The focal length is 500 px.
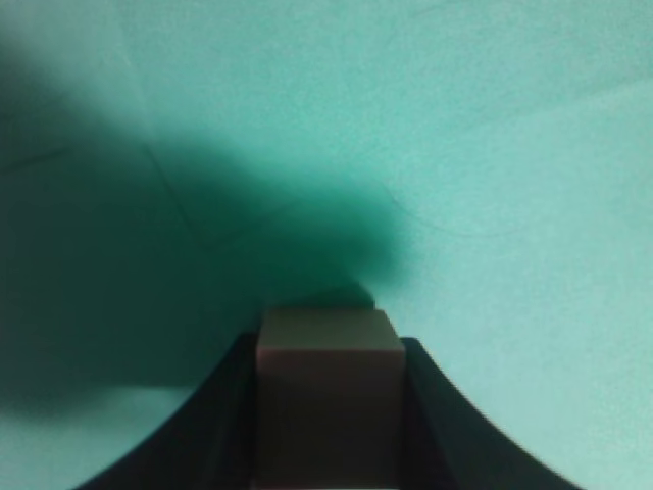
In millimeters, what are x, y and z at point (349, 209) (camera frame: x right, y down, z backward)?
(5, -4, -115)

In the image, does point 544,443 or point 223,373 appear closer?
point 223,373

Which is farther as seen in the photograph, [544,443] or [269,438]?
[544,443]

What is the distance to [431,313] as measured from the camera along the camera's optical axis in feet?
0.41

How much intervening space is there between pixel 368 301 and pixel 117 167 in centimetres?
6.5

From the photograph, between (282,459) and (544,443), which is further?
(544,443)

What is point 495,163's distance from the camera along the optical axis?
0.376ft

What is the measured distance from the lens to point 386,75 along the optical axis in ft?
0.35

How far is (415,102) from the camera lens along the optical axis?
0.359ft

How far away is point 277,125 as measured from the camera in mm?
108

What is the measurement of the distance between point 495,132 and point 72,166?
0.09 meters

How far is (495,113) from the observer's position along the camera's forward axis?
11.1 cm

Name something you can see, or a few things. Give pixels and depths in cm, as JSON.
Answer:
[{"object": "pink-topped tan wooden cube", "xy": [328, 399], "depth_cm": 9.7}]

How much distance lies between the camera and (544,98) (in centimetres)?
11.2

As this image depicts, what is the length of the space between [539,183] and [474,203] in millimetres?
15

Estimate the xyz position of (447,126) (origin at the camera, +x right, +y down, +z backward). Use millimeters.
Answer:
(26, -22, -111)

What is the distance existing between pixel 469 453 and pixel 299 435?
0.04m

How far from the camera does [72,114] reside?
0.345 ft
